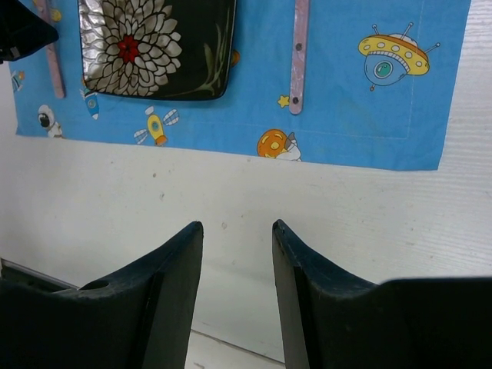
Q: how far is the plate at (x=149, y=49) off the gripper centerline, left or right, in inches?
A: Left: 3.9 inches
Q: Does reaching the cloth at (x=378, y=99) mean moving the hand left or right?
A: Right
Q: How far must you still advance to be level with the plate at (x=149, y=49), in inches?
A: 9.5 inches
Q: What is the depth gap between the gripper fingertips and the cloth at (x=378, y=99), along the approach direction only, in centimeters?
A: 13.9 centimeters
